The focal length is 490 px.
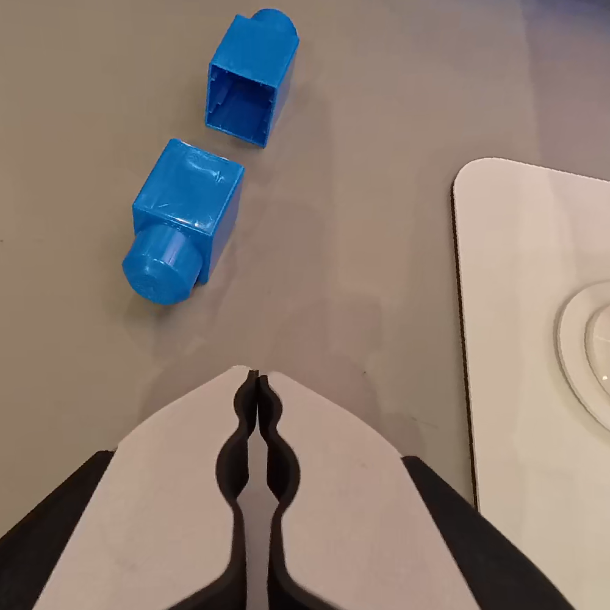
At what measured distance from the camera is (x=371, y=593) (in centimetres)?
6.4

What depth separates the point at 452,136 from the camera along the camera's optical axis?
0.299 metres

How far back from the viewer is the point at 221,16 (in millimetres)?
305

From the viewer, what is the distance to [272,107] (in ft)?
0.800

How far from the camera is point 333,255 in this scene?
0.236 metres

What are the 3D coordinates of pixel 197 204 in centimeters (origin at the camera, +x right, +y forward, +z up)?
(-4.1, 19.1, 3.5)

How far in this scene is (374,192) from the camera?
26.3 cm

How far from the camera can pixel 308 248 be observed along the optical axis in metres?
0.234

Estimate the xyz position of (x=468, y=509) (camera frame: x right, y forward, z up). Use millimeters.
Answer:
(28, 83, -36)

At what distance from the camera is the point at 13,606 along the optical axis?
57mm

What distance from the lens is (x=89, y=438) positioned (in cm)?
16.3

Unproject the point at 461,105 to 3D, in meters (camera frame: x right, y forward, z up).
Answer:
(0.084, 0.316, 0.106)
